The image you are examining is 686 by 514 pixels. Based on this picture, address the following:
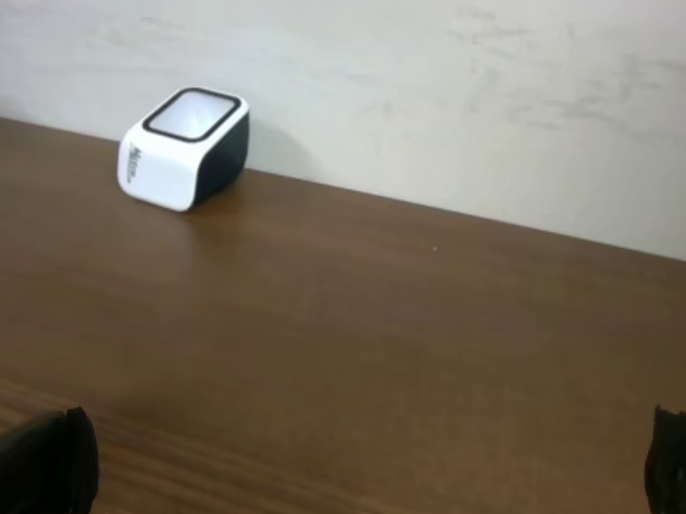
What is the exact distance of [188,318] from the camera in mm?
404

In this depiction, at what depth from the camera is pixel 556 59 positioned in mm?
532

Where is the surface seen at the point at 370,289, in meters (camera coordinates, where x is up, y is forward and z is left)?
(-0.027, 0.469, -0.024)

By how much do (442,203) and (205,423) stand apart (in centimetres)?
39.5

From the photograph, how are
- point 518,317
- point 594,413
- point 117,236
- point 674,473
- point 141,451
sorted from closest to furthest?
point 674,473 < point 141,451 < point 594,413 < point 518,317 < point 117,236

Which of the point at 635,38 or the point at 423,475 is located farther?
the point at 635,38

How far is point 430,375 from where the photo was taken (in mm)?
384

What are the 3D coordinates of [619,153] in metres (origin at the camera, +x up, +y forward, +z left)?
(0.106, 0.562, -0.285)

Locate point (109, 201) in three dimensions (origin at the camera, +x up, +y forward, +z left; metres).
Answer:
(0.054, 0.546, 0.227)

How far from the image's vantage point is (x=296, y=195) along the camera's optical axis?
61.3cm

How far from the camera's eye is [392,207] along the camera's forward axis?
0.618 meters

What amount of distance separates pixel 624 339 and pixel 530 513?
216 mm

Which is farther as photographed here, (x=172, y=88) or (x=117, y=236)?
(x=172, y=88)

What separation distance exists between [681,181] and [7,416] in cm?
61.2

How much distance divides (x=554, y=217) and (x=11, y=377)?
1.717 ft

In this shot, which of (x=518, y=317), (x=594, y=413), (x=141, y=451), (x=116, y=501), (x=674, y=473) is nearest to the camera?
(x=674, y=473)

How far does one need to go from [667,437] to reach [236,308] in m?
0.359

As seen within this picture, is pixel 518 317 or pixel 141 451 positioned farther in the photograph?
pixel 518 317

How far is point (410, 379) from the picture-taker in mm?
377

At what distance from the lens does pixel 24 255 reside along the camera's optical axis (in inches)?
17.66

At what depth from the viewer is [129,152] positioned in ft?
1.763

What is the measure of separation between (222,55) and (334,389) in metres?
0.411

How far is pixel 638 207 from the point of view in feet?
1.915
